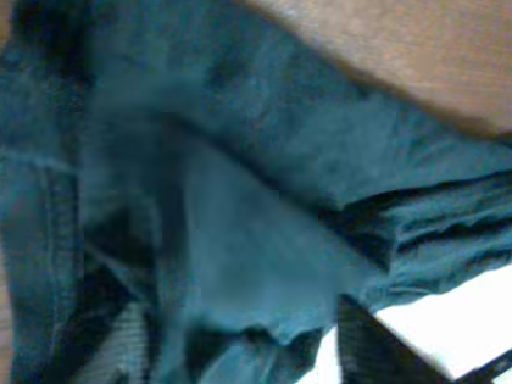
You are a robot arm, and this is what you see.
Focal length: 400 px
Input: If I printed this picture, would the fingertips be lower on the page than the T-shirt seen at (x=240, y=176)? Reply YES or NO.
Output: YES.
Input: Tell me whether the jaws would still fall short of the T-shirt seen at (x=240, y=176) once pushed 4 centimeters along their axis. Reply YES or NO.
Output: YES.
